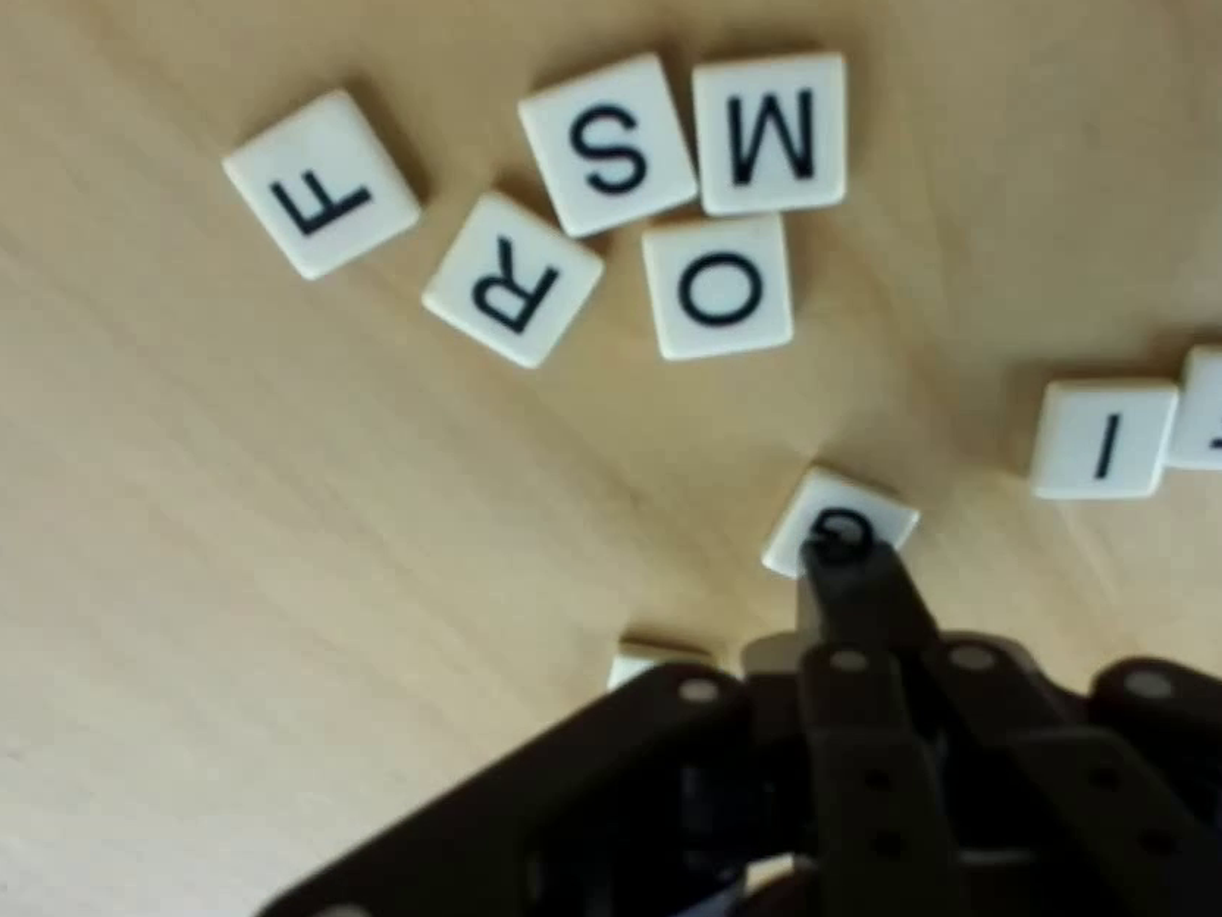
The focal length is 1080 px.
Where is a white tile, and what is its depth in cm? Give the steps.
Position in the image: (317, 178)
Edge pixels: (264, 226), (384, 149)
Span in the image = sqrt((384 - 264)^2 + (226 - 149)^2) = 143 px
Physical span ≈ 1.9 cm
Distance = focal length * physical span / span in the image = 1080 * 1.9 / 143 = 14.3 cm
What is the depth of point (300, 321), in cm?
15.2
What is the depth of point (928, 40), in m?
0.133
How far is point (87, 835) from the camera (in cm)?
20.5
